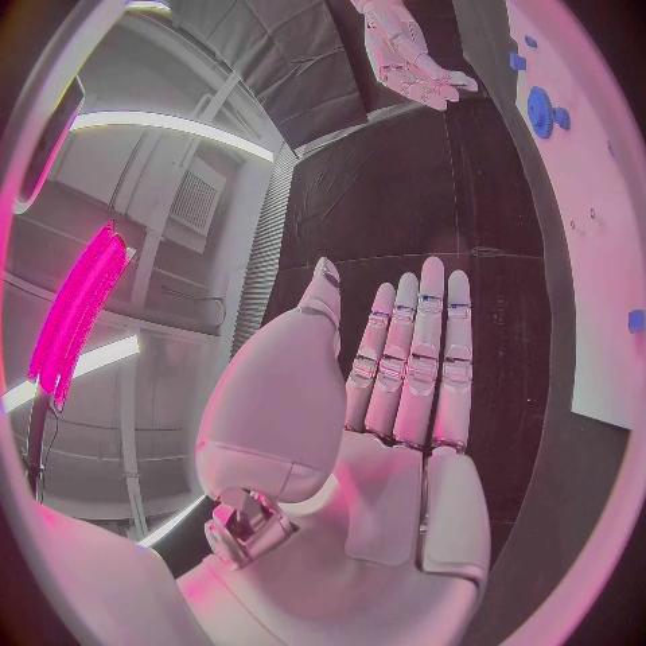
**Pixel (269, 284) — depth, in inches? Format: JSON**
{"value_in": 48}

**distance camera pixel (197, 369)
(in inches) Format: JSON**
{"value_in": 63}

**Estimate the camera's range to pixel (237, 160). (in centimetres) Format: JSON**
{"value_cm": 181}

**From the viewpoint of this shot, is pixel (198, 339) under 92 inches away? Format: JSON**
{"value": true}

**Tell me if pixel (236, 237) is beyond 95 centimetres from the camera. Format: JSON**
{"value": true}

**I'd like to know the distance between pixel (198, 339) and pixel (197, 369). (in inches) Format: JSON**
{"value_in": 10}

